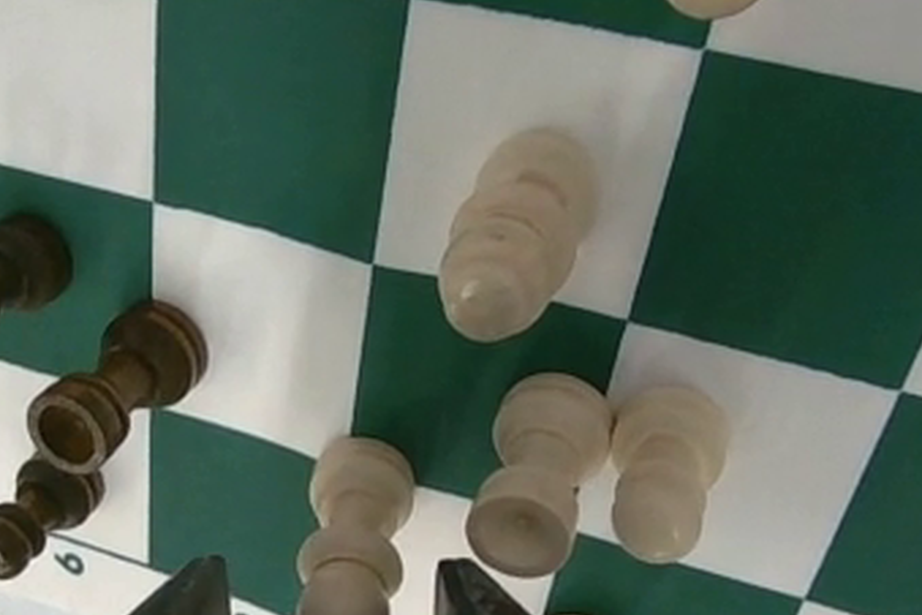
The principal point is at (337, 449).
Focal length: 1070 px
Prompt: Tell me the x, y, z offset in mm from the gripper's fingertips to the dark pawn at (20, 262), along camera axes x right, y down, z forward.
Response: [-48, -49, 19]

